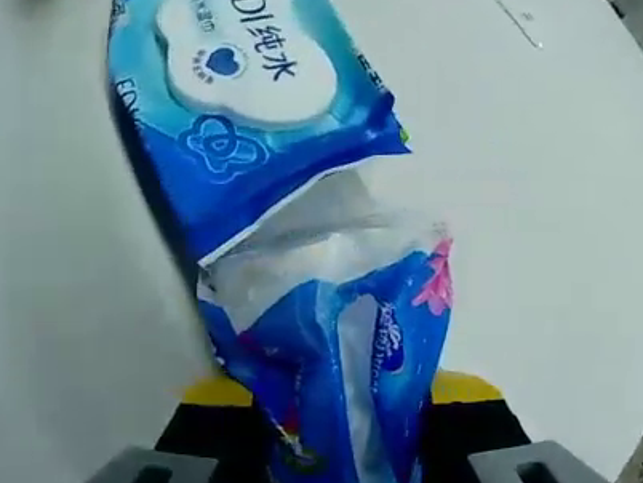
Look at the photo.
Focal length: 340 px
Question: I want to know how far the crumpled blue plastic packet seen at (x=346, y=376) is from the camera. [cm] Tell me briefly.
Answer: The camera is separated from the crumpled blue plastic packet seen at (x=346, y=376) by 7.2 centimeters.

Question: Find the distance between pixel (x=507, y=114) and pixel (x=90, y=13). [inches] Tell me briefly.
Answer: The distance from pixel (x=507, y=114) to pixel (x=90, y=13) is 12.4 inches.

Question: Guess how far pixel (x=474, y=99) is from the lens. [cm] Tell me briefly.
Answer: Relative to the camera, pixel (x=474, y=99) sits at a depth of 20.5 centimeters.

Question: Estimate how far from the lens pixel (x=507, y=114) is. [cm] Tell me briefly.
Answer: Seen from the camera, pixel (x=507, y=114) lies at a depth of 21.1 centimeters.

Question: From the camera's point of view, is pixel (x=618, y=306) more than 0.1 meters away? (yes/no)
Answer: yes

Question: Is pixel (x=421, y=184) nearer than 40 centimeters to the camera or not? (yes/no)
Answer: yes

